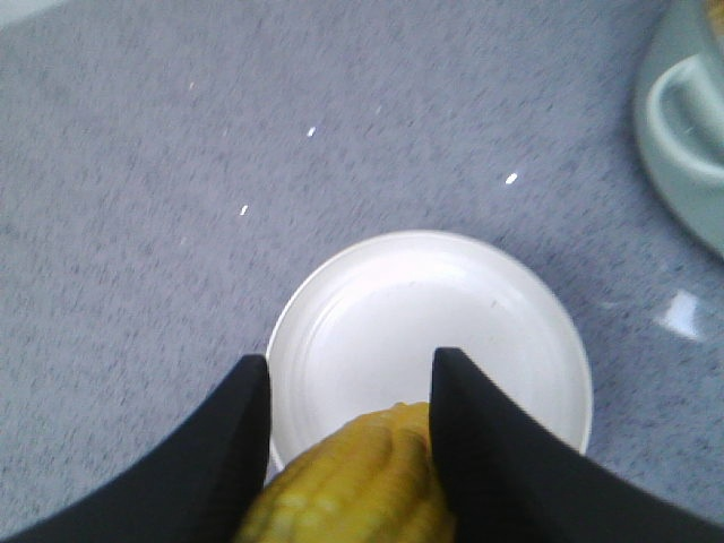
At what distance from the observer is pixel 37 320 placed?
0.44 meters

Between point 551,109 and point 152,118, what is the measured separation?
0.33 m

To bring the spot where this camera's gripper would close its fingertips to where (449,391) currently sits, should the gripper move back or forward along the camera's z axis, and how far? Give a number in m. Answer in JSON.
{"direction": "back", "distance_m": 0.022}

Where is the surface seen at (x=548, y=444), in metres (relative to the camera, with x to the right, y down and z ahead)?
(0.028, 0.028, 0.080)

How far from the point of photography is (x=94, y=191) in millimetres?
469

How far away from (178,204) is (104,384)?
0.479 ft

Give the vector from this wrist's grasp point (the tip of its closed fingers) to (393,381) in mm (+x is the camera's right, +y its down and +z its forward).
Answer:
(26, 58, 241)

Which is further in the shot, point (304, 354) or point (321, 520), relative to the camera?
point (304, 354)

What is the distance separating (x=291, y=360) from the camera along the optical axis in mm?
366

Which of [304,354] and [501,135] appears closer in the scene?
[304,354]

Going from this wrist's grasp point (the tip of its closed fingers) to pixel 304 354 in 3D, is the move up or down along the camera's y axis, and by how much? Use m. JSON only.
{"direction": "down", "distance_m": 0.042}

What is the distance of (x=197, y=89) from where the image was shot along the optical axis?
1.598ft

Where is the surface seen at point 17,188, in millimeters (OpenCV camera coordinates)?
(-290, -50, 487)

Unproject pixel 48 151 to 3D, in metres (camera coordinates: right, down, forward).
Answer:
(-0.268, -0.084, 0.495)

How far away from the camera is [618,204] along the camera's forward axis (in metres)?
0.38

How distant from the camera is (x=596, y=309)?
36.1 centimetres

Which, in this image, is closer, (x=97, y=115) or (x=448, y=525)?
(x=448, y=525)

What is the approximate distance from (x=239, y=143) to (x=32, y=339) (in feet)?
0.73

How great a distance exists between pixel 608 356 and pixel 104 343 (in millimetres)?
351

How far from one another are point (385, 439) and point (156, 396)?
33.0 cm

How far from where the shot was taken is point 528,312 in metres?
0.35

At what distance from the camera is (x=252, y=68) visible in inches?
19.05

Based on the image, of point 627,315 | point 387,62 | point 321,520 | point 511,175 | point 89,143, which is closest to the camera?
point 321,520

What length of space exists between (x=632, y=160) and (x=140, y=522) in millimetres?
404

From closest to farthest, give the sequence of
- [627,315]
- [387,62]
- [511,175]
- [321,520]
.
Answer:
[321,520]
[627,315]
[511,175]
[387,62]

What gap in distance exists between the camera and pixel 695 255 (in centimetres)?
36.1

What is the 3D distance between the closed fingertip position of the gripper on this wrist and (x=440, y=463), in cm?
2.4
